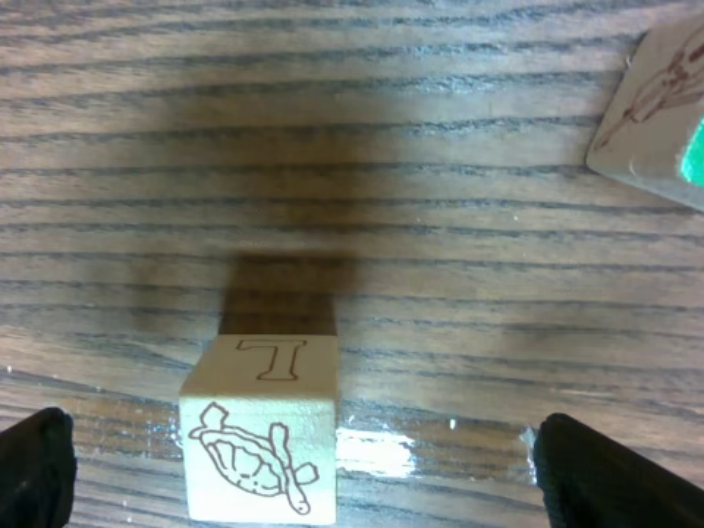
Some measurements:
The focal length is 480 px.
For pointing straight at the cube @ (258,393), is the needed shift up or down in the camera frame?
up
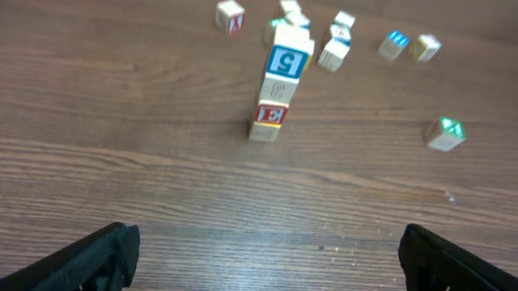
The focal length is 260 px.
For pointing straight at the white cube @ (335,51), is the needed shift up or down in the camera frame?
up
